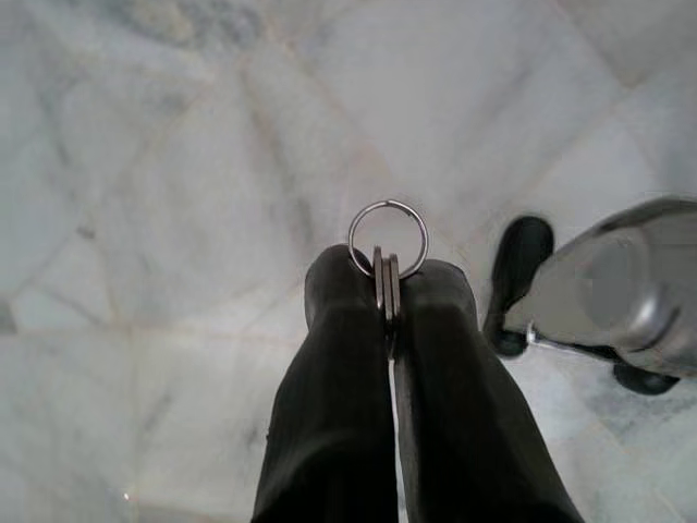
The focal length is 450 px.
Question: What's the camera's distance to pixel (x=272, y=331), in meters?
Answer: About 0.670 m from the camera.

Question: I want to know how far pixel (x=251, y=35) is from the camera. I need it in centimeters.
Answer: It's 61.8 cm away.

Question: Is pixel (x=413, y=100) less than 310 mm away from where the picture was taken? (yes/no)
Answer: No

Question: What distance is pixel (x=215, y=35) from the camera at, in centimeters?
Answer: The camera is 62.5 cm from pixel (x=215, y=35).

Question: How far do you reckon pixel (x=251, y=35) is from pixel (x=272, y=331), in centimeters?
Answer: Roughly 43.5 cm in a straight line.

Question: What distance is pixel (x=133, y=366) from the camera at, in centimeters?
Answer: Roughly 72.6 cm.

